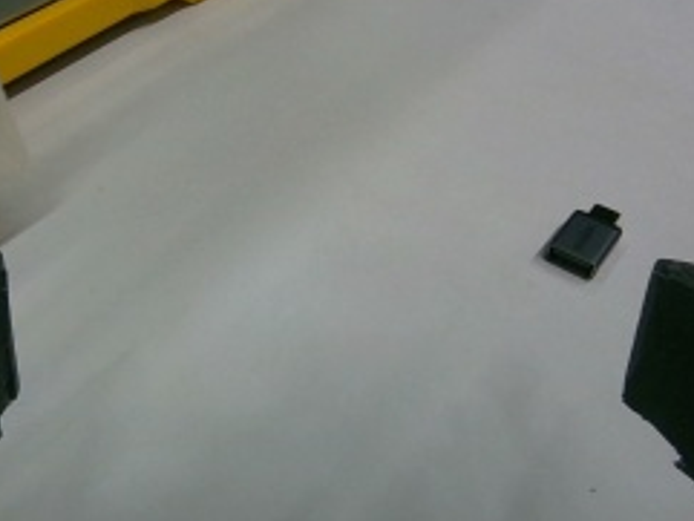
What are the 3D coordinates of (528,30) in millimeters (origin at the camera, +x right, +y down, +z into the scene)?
(75, -98, 276)

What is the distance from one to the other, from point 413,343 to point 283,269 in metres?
0.044

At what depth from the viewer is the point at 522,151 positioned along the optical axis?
22.2 centimetres

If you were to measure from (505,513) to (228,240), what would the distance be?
106 mm

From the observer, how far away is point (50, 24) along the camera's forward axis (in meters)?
0.236

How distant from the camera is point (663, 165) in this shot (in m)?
0.219

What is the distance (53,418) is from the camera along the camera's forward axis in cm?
14.8

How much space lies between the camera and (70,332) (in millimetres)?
166

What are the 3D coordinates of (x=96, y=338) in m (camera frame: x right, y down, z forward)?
(-0.069, 0.021, 0.165)

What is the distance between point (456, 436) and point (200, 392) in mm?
63

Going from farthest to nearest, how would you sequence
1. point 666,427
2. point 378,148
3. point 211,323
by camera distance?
1. point 378,148
2. point 211,323
3. point 666,427

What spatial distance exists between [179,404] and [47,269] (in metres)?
0.066

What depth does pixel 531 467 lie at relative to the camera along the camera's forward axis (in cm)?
14.8

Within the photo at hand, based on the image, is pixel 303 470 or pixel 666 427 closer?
pixel 666 427

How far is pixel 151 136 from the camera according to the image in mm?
224

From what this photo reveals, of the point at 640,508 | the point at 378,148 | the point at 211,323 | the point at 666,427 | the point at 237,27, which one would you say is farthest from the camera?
the point at 237,27

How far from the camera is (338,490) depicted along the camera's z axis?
142mm

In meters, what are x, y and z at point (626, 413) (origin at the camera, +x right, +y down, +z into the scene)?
(0.065, 0.036, 0.159)

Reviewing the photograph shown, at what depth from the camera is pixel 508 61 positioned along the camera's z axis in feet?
0.852

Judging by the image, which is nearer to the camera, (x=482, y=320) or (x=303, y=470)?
(x=303, y=470)

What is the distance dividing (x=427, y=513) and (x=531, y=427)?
0.110 feet

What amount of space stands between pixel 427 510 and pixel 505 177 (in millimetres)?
115

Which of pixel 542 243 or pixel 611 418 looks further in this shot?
pixel 542 243
